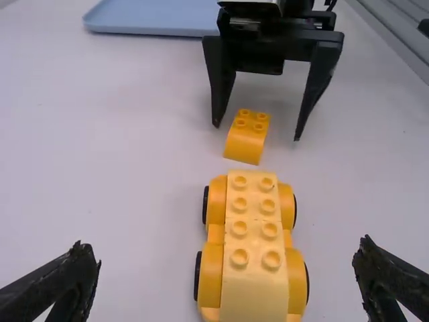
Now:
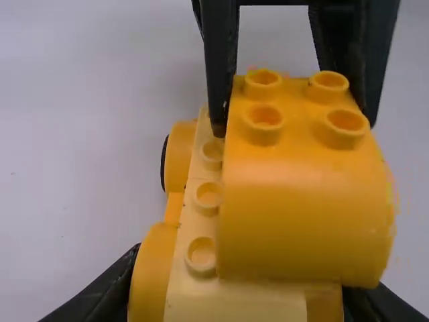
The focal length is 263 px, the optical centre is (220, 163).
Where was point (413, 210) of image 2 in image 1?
[353, 235]
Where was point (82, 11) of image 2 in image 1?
[118, 84]
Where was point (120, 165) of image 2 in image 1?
[163, 207]
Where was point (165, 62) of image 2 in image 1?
[185, 129]
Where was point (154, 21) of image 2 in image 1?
[173, 94]
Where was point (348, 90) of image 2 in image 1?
moved
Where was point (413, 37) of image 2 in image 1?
[363, 105]
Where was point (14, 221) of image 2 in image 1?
[100, 246]
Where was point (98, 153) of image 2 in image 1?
[147, 199]
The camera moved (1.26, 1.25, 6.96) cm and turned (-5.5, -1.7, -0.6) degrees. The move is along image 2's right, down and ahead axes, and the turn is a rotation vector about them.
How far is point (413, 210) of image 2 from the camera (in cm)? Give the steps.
Match in image 1: (353, 235)
Lens distortion: small
Without the rotation = (353, 235) rotated by (5.5, 1.7, 0.6) degrees = (359, 211)
Parallax in x = 359 - 413 = -54 px
Pixels from centre = 359 - 220 = 139 px
Depth = (focal length * move right - pixels from centre * move ahead) / parallax = (263 * 1.26 - 139 * 6.96) / (-54) = (331.38 - 967.44) / (-54) = -636.06 / (-54) = 11.8 cm
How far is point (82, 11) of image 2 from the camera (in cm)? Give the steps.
Match in image 1: (118, 84)
Lens distortion: small
Without the rotation = (118, 84) rotated by (5.5, 1.7, 0.6) degrees = (125, 56)
Parallax in y = 56 - 11 = 45 px
Pixels from centre = 56 - 163 = -107 px
Depth = (focal length * move down - pixels from centre * move ahead) / parallax = (263 * 1.25 - (-107) * 6.96) / 45 = (328.75 - (-744.72)) / 45 = 1073.47 / 45 = 23.9 cm
